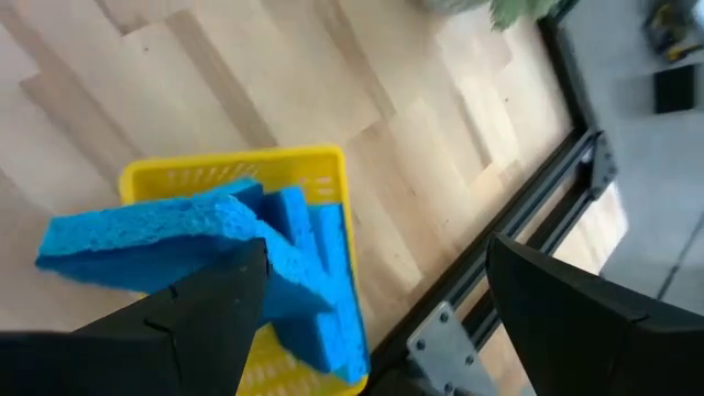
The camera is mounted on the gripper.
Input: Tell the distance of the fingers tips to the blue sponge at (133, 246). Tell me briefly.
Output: 7.2 cm.
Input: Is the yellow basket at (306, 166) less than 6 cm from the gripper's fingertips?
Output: No.
